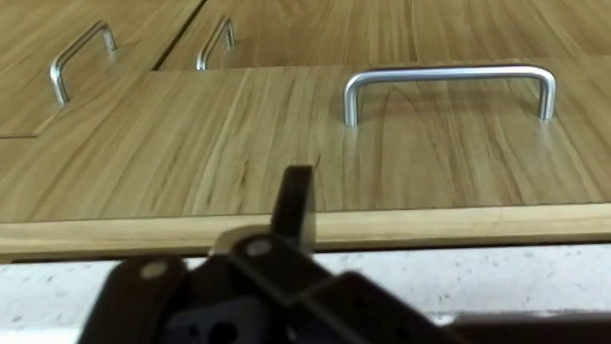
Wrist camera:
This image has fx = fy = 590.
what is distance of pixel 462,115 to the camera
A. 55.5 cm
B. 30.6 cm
B
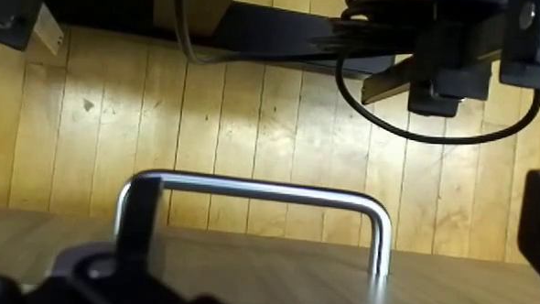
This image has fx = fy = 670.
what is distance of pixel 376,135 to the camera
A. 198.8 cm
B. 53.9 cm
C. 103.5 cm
C
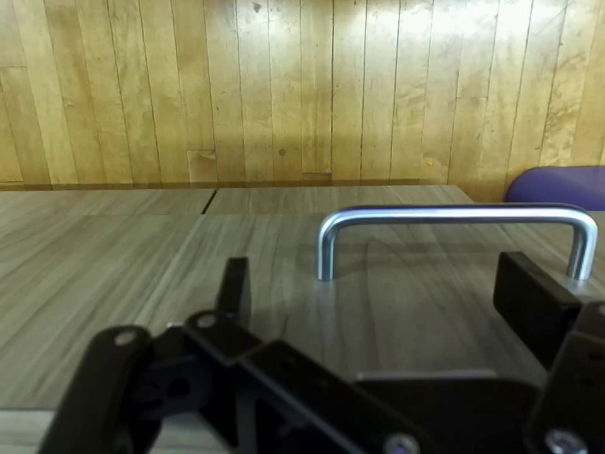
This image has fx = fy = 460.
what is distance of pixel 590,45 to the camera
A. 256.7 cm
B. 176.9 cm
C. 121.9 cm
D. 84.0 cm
D
